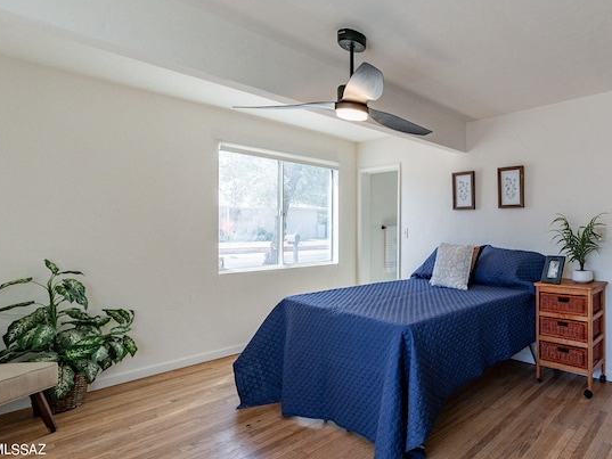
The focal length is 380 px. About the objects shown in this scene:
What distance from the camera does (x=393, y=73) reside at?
2.67m

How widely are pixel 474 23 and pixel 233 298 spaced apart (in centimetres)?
301

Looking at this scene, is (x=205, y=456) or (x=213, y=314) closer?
(x=205, y=456)

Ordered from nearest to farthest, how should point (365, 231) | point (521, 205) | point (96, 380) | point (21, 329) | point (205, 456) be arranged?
point (205, 456) < point (21, 329) < point (96, 380) < point (521, 205) < point (365, 231)

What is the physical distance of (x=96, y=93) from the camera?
9.78 feet

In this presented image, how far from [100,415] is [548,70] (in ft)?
12.6

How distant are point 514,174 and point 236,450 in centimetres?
327

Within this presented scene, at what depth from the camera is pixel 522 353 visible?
3.49 m

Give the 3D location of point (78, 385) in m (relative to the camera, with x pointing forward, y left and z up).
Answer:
(2.65, 1.57, -1.08)

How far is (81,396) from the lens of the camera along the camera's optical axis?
8.78 ft

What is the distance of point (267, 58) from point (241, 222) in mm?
1994

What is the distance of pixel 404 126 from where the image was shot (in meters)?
2.47

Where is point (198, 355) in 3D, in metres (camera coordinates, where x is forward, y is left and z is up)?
(3.53, 0.99, -1.17)

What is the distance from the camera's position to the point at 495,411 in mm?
2545

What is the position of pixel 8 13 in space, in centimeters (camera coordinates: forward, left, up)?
(145, 113, 82)

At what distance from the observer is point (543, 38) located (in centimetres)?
216

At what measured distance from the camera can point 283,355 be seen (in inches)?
103

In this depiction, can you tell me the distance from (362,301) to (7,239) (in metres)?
2.46

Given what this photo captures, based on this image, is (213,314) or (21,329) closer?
(21,329)

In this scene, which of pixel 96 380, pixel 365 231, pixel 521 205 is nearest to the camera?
pixel 96 380

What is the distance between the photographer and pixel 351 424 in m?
2.15

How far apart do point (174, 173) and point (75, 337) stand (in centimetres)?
152

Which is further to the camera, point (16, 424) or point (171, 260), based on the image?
point (171, 260)
